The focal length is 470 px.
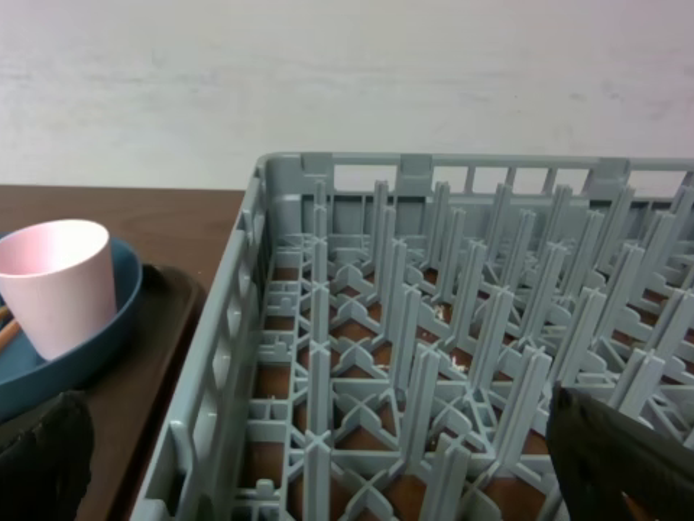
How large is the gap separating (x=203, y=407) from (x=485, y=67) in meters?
0.484

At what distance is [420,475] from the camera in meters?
0.263

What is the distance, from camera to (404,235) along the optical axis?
46.3cm

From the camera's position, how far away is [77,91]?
21.14 inches

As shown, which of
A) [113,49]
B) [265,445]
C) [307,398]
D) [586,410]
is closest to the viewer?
[586,410]

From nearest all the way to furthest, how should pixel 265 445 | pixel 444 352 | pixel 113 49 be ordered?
1. pixel 265 445
2. pixel 444 352
3. pixel 113 49

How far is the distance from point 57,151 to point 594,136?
2.184 feet

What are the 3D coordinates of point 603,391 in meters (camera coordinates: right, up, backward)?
(0.171, -0.088, -0.327)

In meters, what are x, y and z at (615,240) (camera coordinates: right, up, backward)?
(0.239, 0.018, -0.438)

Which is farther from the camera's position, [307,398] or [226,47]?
[226,47]

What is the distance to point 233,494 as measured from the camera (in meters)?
0.236

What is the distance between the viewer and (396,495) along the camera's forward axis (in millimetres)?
254

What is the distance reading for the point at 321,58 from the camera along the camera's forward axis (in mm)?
526

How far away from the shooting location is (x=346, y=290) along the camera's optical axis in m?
0.416

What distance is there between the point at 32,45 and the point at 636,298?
67.9 centimetres

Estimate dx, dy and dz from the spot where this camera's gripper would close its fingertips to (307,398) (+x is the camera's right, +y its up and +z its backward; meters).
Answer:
(-0.018, -0.055, -0.209)

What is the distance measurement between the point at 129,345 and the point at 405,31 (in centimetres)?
42.4

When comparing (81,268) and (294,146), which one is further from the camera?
(294,146)

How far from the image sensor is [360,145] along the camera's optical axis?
0.577 metres

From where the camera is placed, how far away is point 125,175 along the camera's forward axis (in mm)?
590

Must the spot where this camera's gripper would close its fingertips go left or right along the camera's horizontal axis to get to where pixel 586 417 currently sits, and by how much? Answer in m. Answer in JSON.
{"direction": "right", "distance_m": 0.050}

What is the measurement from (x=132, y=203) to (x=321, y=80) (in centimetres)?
27.2

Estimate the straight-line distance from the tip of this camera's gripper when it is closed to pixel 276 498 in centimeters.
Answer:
17.2

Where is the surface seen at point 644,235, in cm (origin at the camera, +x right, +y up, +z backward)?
(27.4, 2.4, -45.5)

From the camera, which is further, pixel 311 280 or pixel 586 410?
pixel 311 280

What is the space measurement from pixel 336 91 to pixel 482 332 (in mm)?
354

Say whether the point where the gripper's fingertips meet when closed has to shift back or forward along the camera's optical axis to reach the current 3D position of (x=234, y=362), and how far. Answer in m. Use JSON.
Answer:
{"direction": "forward", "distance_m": 0.167}
